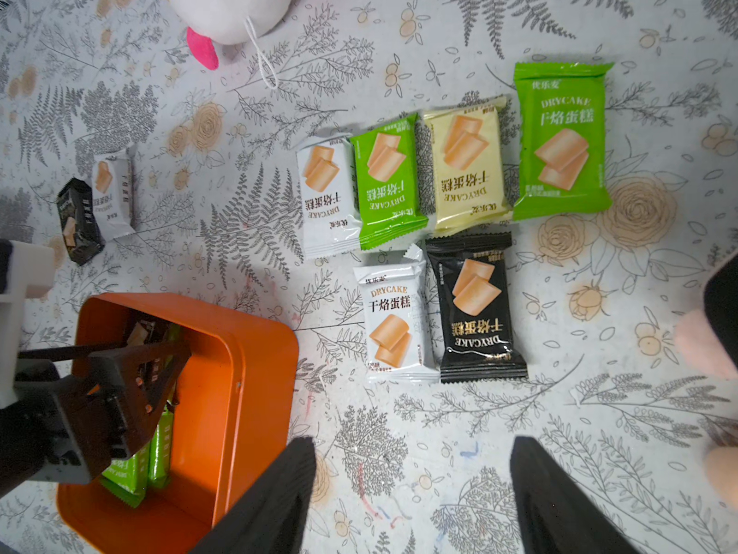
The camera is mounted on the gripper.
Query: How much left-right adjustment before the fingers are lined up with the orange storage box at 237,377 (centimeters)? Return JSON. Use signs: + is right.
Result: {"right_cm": -11.8}
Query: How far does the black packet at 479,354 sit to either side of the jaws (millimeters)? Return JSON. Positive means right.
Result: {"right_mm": 40}
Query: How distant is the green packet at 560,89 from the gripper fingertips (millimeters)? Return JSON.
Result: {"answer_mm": 191}
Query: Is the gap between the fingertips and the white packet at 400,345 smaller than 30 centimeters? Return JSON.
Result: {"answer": true}
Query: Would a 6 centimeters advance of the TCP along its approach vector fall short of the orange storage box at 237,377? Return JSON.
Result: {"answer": true}
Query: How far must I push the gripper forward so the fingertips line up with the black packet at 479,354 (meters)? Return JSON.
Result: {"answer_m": 0.088}
